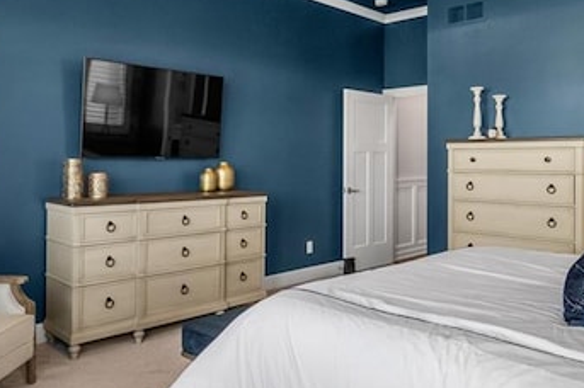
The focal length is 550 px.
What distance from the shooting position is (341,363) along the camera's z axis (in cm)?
155

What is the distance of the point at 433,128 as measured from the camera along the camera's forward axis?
17.4 ft

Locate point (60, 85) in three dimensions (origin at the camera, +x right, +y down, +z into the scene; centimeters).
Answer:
(-161, -76, 374)

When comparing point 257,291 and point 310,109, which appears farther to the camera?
point 310,109

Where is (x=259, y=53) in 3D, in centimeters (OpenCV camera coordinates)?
(-31, -133, 510)

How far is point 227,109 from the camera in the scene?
15.9 ft

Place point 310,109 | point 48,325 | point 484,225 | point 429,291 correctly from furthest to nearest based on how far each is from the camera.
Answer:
point 310,109 → point 484,225 → point 48,325 → point 429,291

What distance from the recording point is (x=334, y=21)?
19.0 feet

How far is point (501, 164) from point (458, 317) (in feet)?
9.61

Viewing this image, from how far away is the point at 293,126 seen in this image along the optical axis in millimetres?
5468

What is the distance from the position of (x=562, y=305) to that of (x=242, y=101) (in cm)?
361

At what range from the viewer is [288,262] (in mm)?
5492

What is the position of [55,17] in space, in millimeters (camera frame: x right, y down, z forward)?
(-1634, -1219, 3688)

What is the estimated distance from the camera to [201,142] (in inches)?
180

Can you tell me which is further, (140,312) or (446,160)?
(446,160)

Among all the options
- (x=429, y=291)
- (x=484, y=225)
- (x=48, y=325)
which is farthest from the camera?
(x=484, y=225)

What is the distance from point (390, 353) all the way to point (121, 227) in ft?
8.41

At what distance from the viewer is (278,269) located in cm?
538

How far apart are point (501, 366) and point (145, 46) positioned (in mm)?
3686

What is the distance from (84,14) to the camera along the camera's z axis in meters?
3.85

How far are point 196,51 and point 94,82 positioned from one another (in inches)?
41.1

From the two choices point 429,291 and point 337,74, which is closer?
point 429,291

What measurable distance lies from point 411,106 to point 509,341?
6.45 metres
